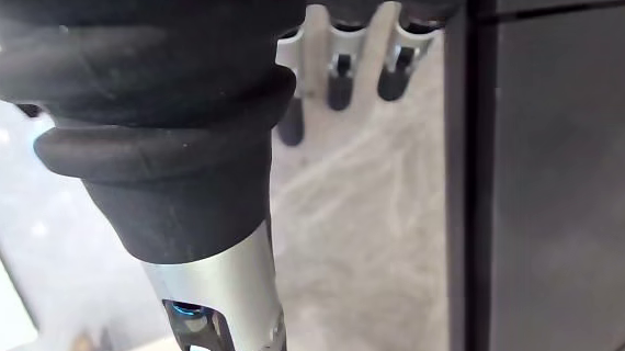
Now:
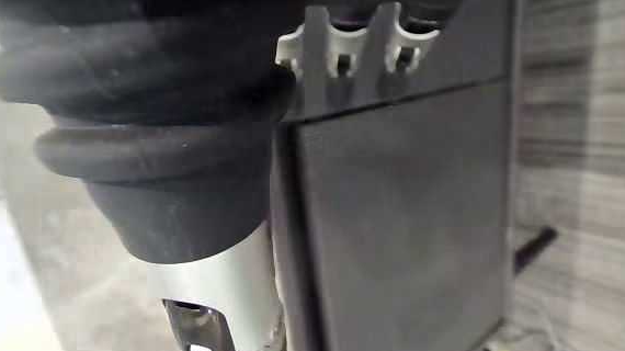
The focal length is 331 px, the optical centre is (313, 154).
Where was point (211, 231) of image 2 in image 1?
on the gripper
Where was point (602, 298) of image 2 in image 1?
out of view
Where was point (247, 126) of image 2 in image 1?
on the gripper
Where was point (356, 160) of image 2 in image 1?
[516, 124]
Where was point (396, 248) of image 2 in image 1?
[548, 235]
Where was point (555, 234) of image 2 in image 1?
out of view
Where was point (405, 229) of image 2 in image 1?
[560, 213]
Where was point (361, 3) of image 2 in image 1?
on the gripper
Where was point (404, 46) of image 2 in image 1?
on the gripper
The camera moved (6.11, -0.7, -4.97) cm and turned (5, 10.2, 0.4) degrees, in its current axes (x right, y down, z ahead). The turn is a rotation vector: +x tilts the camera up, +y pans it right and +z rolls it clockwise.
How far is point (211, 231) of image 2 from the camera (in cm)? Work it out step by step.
In image 1: it moves with the camera, so can't triangulate
Depth by eye: about 6.6 cm
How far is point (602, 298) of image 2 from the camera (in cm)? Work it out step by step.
In image 1: out of view, so can't triangulate
Depth by eye: about 60.2 cm
